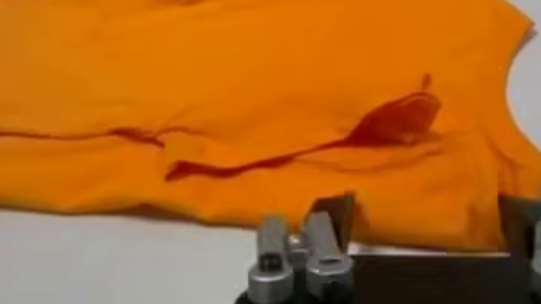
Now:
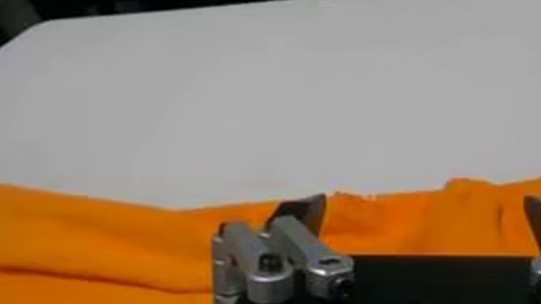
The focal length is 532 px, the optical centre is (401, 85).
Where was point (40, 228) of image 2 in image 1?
out of view
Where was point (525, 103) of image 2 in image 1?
out of view
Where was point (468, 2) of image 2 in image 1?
out of view
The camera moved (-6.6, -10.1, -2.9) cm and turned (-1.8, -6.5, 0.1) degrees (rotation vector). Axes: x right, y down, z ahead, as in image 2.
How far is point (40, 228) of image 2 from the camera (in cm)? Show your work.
Match in image 1: out of view, so can't triangulate
Depth by eye ≈ 44.0 cm
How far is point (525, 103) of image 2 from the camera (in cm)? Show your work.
Match in image 1: out of view, so can't triangulate
Depth by eye ≈ 46.5 cm
